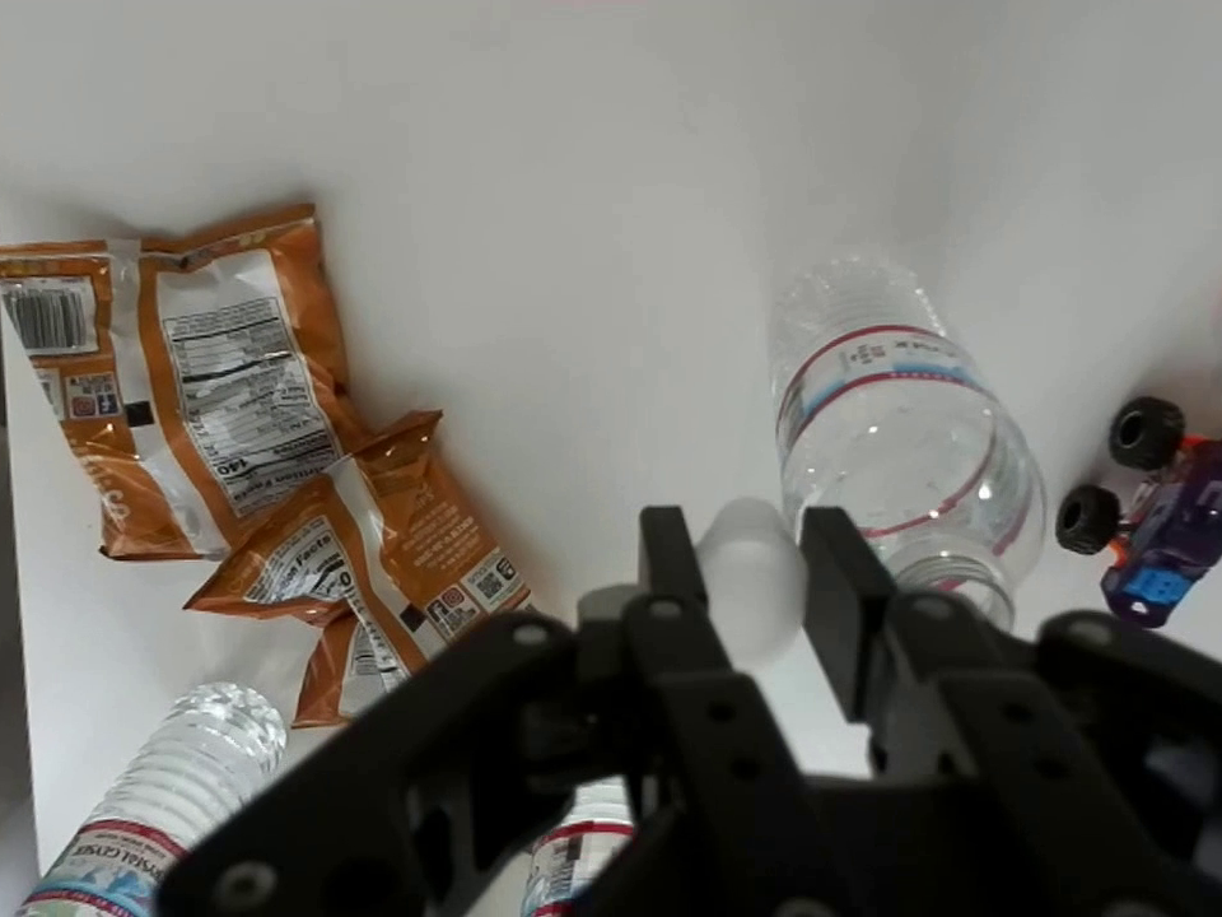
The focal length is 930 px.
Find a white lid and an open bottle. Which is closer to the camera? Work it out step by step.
White lid: at (751, 585), depth: about 16.7 cm
Open bottle: at (878, 409), depth: about 22.4 cm
Depths: 16.7 < 22.4
Closer: white lid
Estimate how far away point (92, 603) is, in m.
0.485
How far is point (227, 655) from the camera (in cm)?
48.6
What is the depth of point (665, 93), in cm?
33.0
